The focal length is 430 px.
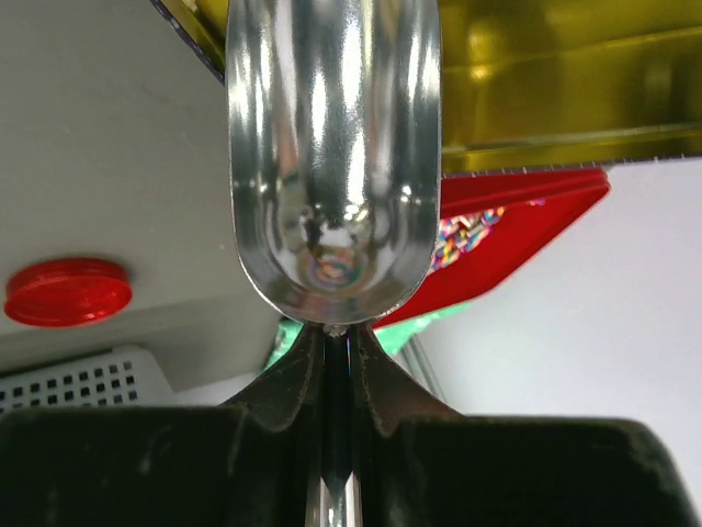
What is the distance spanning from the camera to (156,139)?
188mm

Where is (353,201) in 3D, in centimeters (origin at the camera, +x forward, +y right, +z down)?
(10.4, 0.1, -1.6)

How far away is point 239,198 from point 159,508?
84mm

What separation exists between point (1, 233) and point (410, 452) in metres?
0.242

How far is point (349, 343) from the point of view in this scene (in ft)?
0.379

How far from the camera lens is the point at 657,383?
1.379ft

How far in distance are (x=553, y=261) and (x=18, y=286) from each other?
1.632 feet

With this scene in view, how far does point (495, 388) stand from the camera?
2.010ft

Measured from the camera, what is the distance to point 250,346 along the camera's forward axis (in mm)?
494

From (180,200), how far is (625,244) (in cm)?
41.5

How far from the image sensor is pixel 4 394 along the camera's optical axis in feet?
1.025

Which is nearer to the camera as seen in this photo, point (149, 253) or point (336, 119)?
point (336, 119)

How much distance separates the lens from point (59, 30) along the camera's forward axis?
0.136 meters

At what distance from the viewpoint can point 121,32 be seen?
0.471 ft

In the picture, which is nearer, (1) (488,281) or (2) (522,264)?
(2) (522,264)

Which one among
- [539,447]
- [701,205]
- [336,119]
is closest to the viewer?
[539,447]

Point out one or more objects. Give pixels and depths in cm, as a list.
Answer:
- empty scoop [330,142]: 9.8 cm

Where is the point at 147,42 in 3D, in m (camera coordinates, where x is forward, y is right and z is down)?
(0.150, -0.072, -0.079)
